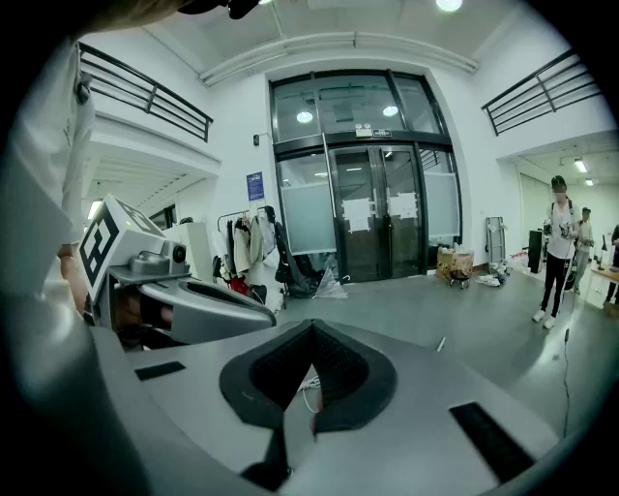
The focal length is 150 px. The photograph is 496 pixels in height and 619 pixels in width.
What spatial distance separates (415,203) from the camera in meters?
2.210

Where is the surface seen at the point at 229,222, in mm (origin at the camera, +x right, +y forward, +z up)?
(-1254, 2058, 373)

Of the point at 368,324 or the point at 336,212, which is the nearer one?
the point at 368,324

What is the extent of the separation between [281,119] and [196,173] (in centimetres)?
189.1

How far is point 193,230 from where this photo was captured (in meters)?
2.199

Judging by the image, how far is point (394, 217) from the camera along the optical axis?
2.304 m

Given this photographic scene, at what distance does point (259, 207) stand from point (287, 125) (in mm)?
1733

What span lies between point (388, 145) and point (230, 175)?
111.73 inches

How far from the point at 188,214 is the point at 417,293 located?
14.650 feet

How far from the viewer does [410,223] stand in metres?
2.281

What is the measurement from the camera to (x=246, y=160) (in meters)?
2.193

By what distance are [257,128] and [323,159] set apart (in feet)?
4.287

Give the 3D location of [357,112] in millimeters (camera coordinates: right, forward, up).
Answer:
(841, 2066, 2457)

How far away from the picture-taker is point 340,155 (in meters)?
2.244

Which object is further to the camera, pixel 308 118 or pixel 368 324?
pixel 308 118

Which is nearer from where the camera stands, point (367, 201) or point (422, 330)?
point (422, 330)

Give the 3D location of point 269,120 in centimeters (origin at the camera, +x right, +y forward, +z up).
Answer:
(-79.2, 219.0, 236.6)

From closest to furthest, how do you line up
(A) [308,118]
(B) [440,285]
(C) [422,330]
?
(C) [422,330]
(B) [440,285]
(A) [308,118]

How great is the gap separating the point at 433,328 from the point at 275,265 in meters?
2.093

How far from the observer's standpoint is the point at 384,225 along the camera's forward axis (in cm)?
234.8

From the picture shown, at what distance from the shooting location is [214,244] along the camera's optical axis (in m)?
2.137

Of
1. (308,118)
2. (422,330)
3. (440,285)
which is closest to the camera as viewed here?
(422,330)

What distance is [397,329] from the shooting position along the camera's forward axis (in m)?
1.300
